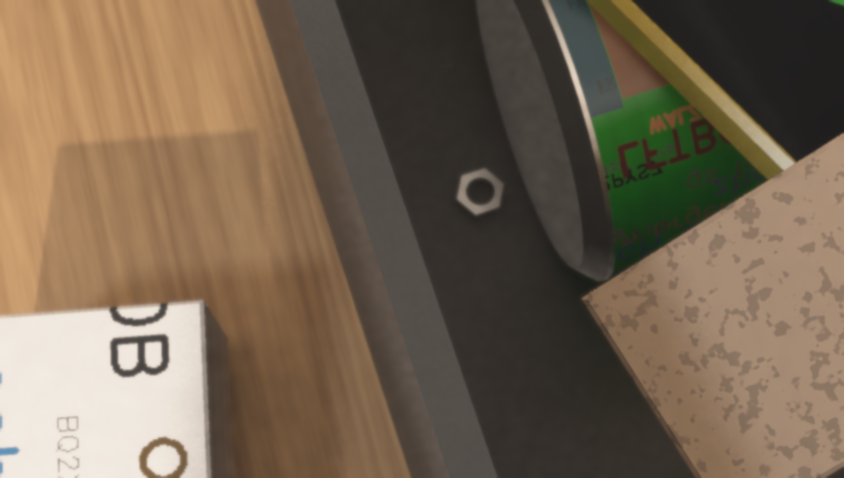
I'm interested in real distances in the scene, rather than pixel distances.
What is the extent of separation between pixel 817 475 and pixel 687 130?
84 millimetres

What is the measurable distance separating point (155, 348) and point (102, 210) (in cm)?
6.1

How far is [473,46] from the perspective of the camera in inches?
14.27

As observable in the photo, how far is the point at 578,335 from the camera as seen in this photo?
34.5cm

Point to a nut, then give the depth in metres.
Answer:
(480, 179), 0.351 metres

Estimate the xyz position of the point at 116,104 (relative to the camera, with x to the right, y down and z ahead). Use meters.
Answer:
(-0.072, -0.032, 0.362)

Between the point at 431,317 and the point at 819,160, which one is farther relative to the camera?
the point at 819,160

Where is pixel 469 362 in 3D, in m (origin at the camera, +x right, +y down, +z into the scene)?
(0.011, 0.028, 0.343)

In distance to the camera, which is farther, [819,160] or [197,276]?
[197,276]

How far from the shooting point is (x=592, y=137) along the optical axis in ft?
0.931

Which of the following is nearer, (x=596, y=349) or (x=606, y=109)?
(x=606, y=109)

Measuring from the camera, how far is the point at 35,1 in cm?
36.9

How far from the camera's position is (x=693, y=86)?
0.274 meters

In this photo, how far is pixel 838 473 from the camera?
0.337 meters

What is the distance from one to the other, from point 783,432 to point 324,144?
0.078m

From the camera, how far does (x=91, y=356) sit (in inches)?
12.04

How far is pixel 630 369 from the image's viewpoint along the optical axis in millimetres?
227
